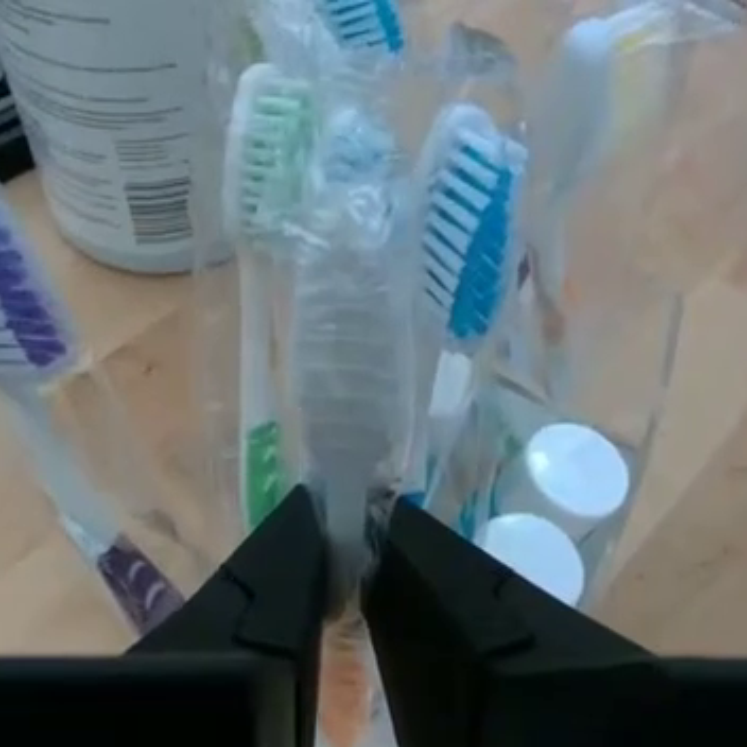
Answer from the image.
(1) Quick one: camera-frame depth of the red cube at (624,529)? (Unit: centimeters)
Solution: Not in this picture
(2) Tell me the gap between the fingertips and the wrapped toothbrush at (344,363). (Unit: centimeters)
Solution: ~3.0cm
